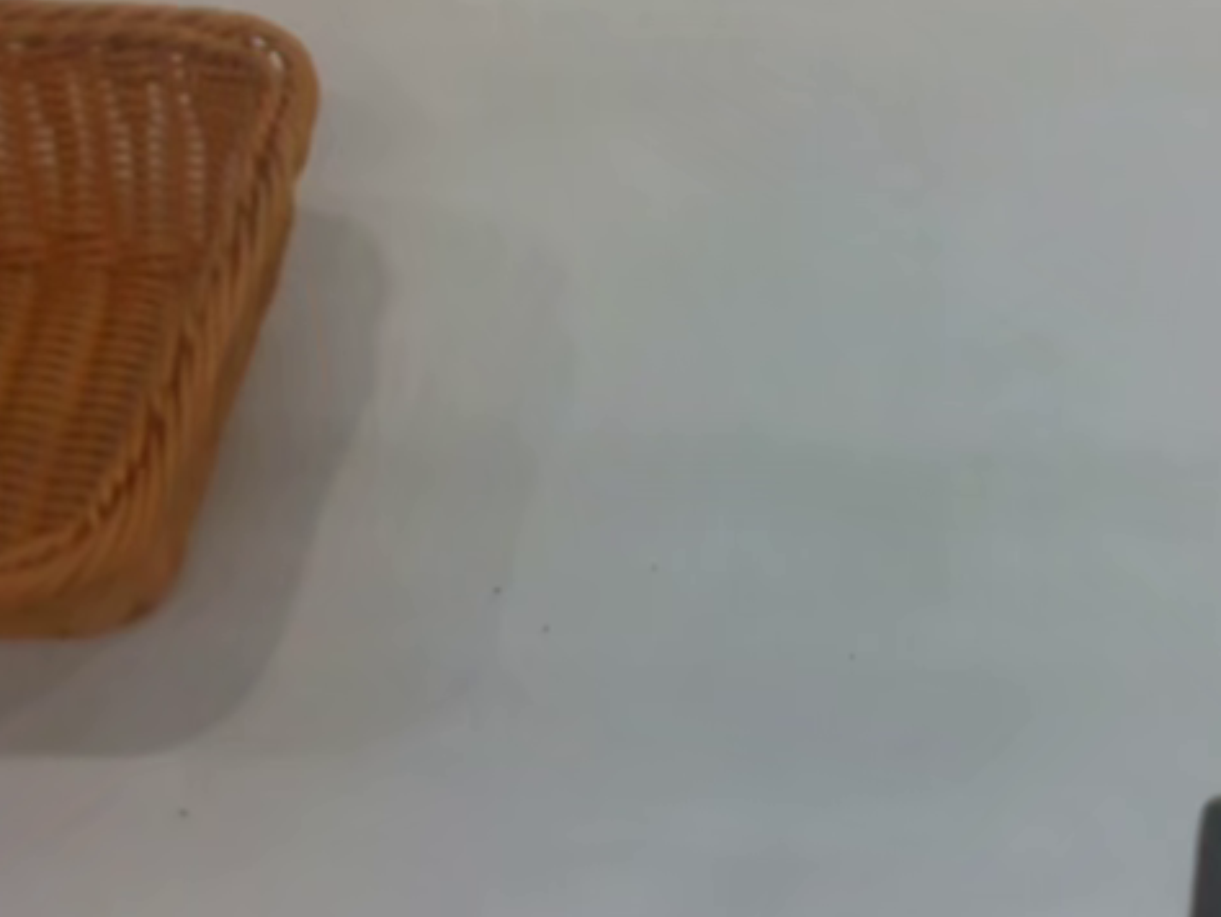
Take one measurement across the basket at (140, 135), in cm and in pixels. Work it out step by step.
Actual size ≈ 18.1 cm
Opposite edges: (144, 9), (144, 611)
Apparent size = 611 − 9 = 602 px
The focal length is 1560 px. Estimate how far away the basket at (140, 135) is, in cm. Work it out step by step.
Distance = focal length × actual size / apparent size = 1560 × 18.1 / 602 = 46.9 cm
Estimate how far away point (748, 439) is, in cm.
50.8
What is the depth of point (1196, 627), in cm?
47.8
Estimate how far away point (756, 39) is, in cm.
60.3
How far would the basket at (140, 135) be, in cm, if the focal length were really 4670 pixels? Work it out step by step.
Distance = focal length × actual size / apparent size = 4670 × 18.1 / 602 = 140.4 cm
